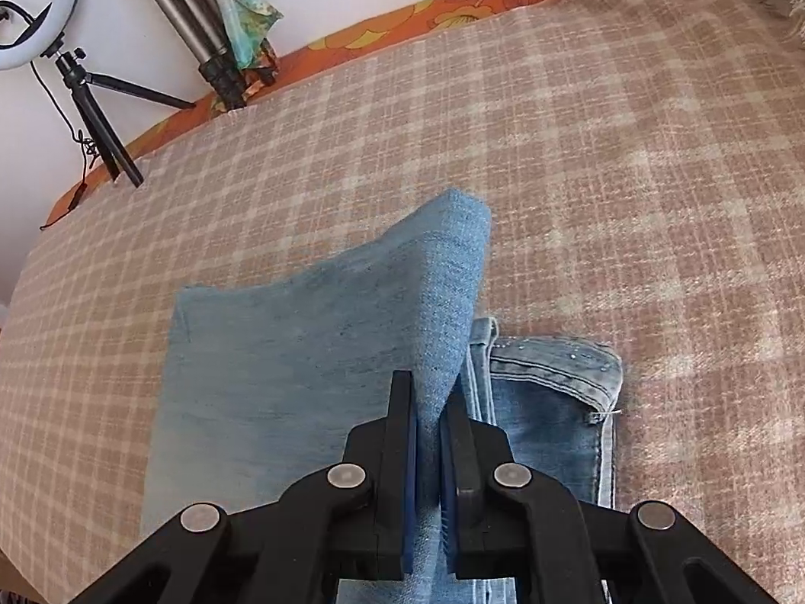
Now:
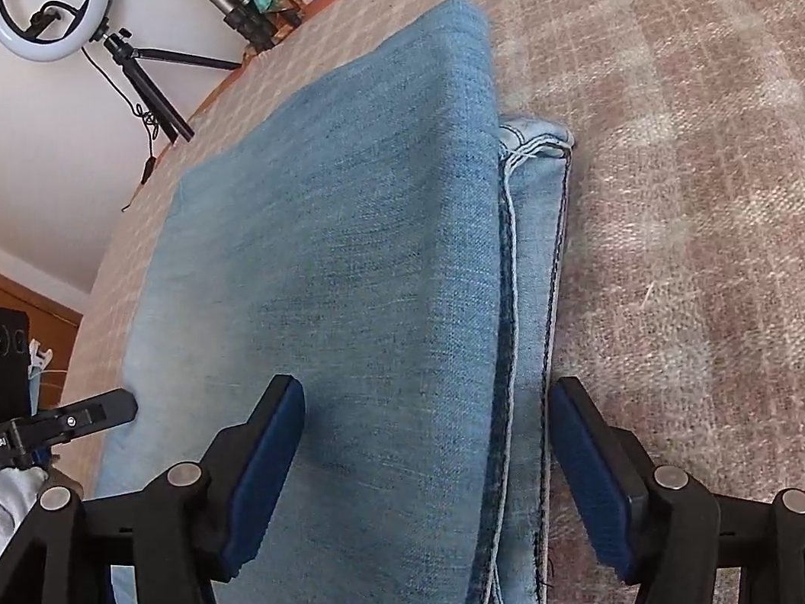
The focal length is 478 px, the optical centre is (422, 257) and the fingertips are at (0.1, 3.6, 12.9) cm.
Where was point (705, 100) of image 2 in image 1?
[718, 345]
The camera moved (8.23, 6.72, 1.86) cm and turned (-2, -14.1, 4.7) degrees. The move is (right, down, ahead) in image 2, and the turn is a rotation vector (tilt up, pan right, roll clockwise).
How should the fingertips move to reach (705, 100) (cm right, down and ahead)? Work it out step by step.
Match in image 1: (718, 345)
Lens distortion: too large to triangulate
Depth ≈ 11.6 cm
Right of the camera ≈ 8.3 cm
Down from the camera ≈ -4.6 cm
From the fingertips = (right, down, depth) − fingertips = (8.3, -4.6, 11.6) − (0.1, 3.6, 12.9) = (8.2, -8.2, -1.3) cm
Would closing now pinch that exact spot? no
